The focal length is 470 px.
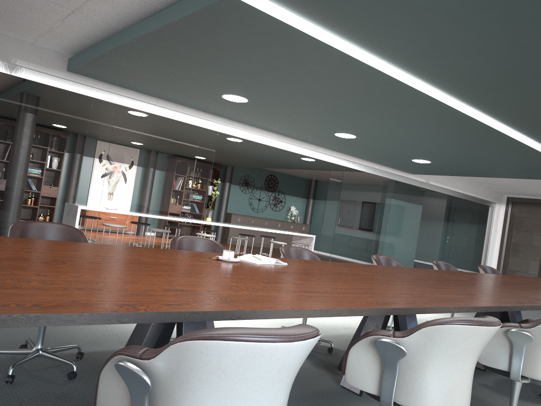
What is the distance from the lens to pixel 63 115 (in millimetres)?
4539

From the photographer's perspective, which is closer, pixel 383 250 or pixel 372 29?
pixel 372 29

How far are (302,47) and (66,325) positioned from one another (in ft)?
7.30

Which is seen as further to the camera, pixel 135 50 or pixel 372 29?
pixel 135 50

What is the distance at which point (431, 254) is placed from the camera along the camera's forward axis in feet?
29.0

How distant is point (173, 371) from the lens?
1033mm

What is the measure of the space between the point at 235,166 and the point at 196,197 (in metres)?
6.45

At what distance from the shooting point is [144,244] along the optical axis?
5179mm

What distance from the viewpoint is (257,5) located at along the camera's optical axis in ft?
7.61

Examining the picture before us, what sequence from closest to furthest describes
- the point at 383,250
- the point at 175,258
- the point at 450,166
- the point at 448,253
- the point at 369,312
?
the point at 369,312 < the point at 175,258 < the point at 450,166 < the point at 383,250 < the point at 448,253

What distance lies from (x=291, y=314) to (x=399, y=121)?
322cm

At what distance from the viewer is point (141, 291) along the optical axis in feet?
4.89

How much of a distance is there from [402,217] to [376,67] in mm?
5555

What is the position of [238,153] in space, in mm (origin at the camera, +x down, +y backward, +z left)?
(-950, -8913, 608)

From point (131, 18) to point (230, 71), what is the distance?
78 cm

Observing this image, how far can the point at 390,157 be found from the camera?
655 cm

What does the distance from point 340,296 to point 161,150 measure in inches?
145

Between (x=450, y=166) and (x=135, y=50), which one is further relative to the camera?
(x=450, y=166)

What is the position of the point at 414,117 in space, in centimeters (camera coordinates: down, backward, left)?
(-75, -409, -126)

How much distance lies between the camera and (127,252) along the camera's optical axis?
2.36 metres

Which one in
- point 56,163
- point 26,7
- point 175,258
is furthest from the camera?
point 56,163

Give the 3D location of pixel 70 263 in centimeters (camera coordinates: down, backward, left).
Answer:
(23, -180, 77)

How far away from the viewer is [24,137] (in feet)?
14.3
